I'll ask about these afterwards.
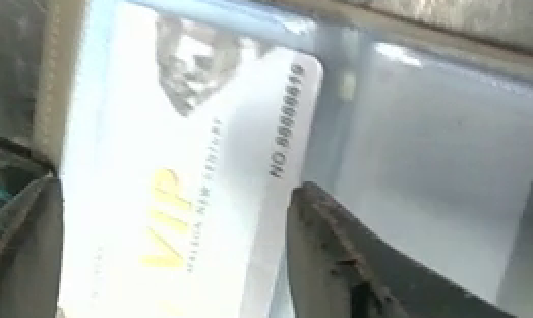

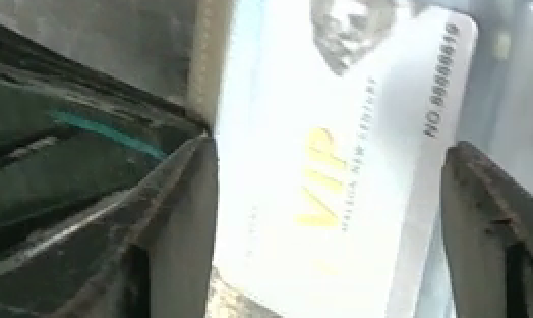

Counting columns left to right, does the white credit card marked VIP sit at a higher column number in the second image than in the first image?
yes
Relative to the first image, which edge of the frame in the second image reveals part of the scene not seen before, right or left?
left
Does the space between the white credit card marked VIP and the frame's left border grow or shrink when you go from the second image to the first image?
shrink
